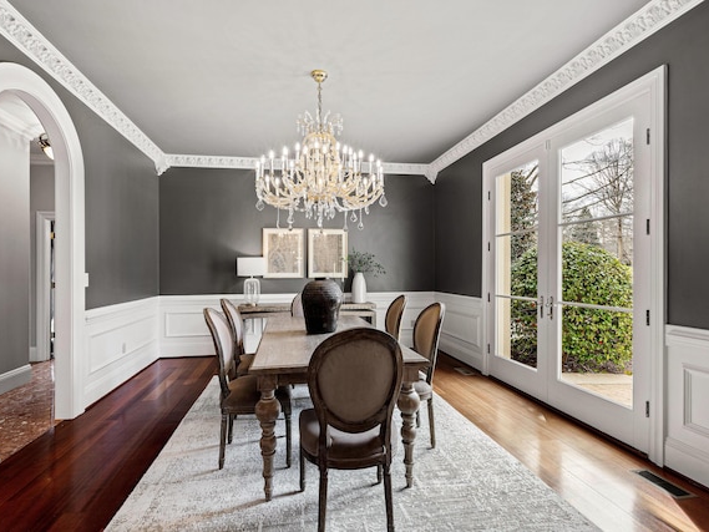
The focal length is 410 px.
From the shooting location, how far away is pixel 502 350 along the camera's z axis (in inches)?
175

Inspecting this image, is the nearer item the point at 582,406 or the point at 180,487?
the point at 180,487

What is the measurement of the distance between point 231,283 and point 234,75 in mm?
3138

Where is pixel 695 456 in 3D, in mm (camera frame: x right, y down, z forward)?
(1912, 1070, 2359)

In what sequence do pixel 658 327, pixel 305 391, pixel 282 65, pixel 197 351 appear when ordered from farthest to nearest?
pixel 197 351
pixel 305 391
pixel 282 65
pixel 658 327

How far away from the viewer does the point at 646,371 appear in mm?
2694

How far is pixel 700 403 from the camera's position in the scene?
7.72 ft

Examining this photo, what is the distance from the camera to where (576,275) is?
3342mm

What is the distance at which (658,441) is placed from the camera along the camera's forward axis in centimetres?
258

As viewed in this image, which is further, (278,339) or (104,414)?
(104,414)

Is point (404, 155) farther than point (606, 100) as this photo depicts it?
Yes

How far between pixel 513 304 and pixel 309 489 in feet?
9.39

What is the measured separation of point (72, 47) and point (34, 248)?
3.45 meters

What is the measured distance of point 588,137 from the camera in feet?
10.5

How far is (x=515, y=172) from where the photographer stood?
4211 mm

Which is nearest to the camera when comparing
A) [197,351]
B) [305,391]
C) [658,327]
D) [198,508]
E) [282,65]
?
[198,508]

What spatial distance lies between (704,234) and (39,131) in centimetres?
586

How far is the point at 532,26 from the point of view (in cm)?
268

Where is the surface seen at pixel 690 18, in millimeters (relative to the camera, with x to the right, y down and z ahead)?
(1898, -1401, 2377)

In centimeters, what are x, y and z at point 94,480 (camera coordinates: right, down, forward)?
(-151, 124, 233)

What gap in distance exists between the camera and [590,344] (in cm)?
326

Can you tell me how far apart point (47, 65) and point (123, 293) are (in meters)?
2.28

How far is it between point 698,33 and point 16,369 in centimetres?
621
